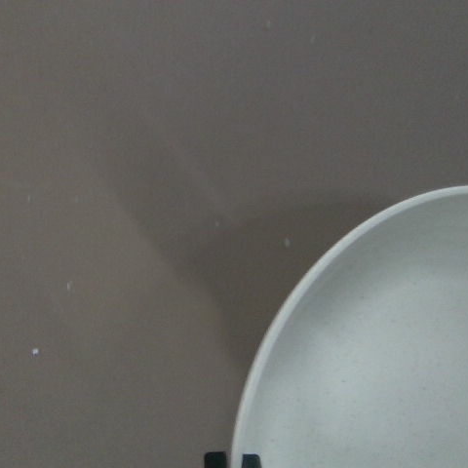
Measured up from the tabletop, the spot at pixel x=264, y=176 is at 0 millimeters.
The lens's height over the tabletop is 193 millimeters.
